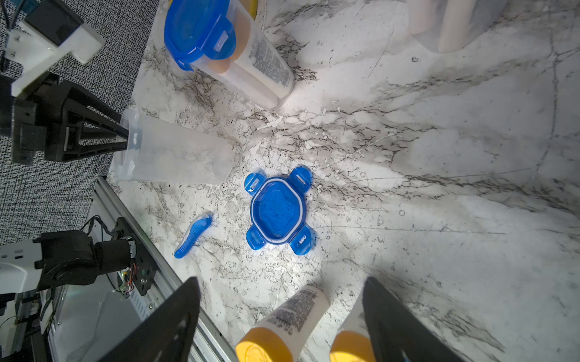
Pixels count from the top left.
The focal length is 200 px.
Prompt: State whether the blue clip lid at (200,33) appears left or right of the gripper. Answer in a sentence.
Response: To reach the blue clip lid at (200,33), the hand has to go left.

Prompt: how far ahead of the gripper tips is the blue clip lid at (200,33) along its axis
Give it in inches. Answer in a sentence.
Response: The remaining forward travel before the fingers are even with the blue clip lid at (200,33) is 5.8 inches.

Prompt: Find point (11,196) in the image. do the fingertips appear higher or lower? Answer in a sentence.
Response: In the image, the fingertips appear lower than point (11,196).

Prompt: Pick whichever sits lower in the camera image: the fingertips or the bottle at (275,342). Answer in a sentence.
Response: The bottle at (275,342) is lower in the camera image.

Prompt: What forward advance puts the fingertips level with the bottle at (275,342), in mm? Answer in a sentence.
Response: The forward offset of the bottle at (275,342) from the gripper's fingertips along the tool axis is 21 millimetres.

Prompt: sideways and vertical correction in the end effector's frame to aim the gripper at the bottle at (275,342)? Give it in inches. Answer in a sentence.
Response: In the end effector's frame, pointing the fingers straight at the bottle at (275,342) calls for a shift of 0.3 inches to the left and 3.3 inches down.

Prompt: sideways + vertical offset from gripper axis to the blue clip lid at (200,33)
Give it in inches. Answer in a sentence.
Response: Aligning the claw with the blue clip lid at (200,33) in the gripper's frame takes 2.9 inches to the left and 4.4 inches up.

